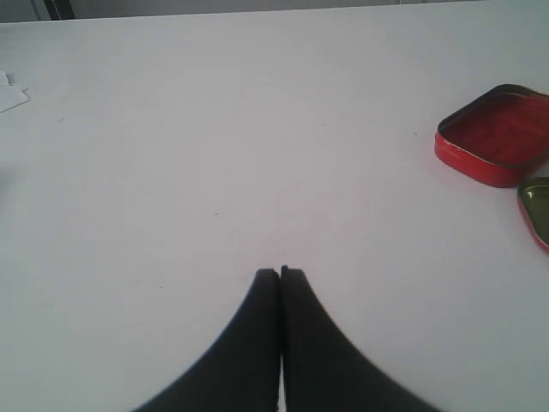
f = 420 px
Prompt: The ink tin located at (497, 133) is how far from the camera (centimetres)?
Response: approximately 36.2 cm

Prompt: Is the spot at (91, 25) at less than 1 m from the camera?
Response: yes

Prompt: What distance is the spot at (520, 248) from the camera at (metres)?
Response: approximately 0.289 m

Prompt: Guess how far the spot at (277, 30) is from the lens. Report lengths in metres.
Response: approximately 0.622 m

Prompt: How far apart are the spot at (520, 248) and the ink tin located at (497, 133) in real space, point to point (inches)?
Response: approximately 4.5 in

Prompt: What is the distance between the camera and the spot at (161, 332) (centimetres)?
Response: approximately 25.2 cm

